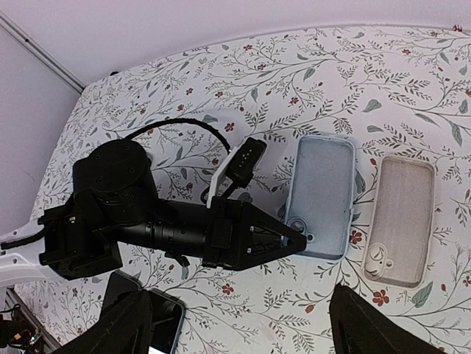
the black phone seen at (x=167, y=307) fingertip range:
26 centimetres
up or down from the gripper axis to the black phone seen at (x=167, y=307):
down
